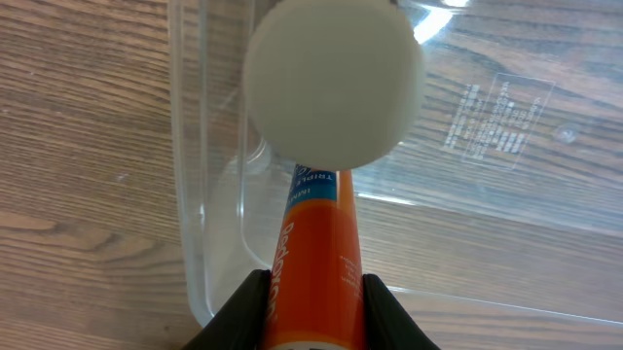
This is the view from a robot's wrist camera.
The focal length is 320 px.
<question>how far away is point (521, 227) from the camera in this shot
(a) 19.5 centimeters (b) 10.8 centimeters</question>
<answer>(a)</answer>
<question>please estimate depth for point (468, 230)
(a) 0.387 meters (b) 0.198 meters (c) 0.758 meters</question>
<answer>(b)</answer>
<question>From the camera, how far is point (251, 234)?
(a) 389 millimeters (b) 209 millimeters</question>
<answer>(b)</answer>
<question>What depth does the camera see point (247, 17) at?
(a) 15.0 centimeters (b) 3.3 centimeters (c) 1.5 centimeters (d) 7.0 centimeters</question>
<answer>(a)</answer>
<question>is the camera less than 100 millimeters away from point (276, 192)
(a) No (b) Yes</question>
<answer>(a)</answer>
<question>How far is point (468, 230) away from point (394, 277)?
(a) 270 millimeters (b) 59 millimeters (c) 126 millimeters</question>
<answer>(b)</answer>
